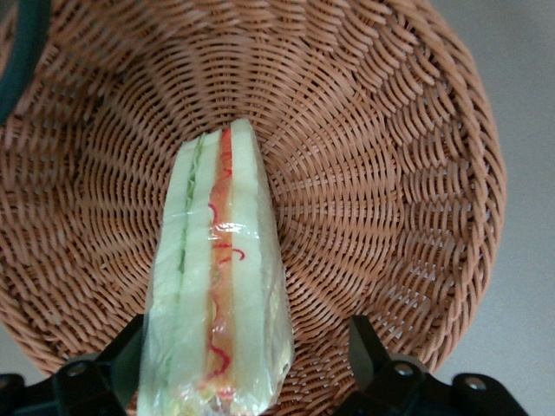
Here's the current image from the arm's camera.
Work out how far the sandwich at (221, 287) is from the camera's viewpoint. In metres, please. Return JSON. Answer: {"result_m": 0.137}
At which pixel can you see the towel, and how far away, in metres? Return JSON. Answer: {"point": null, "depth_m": null}
